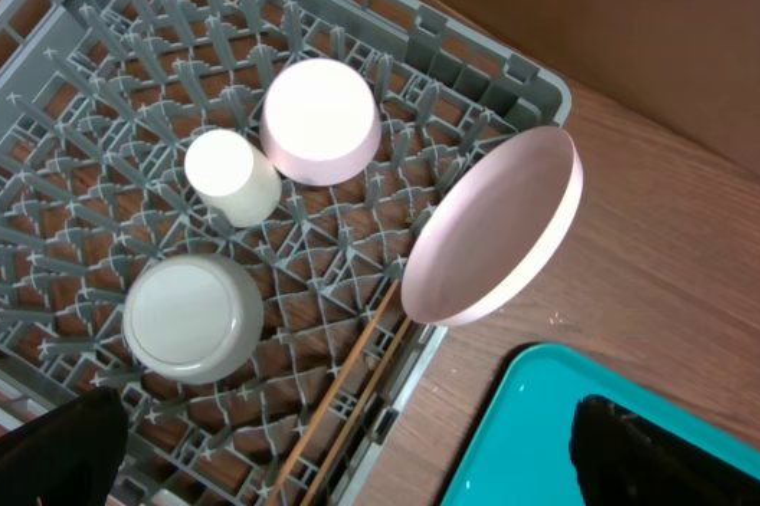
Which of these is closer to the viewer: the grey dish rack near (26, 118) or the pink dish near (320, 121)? The pink dish.
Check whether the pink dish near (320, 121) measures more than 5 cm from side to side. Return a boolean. True
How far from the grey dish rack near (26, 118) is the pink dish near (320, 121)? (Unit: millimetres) 323 mm.
